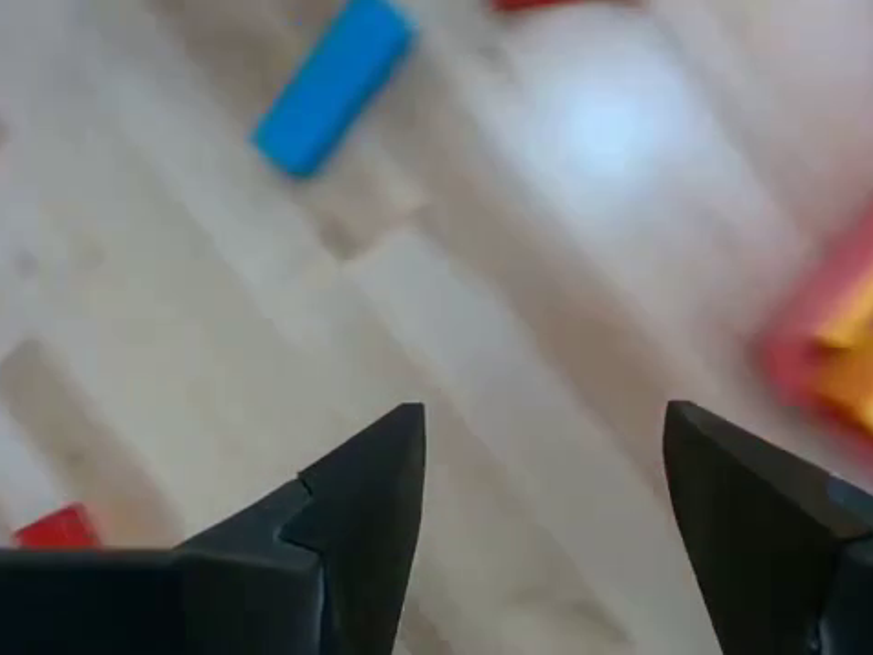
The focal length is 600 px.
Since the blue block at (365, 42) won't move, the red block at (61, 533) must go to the right in the image to meet it.
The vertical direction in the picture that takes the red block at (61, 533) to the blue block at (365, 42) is up.
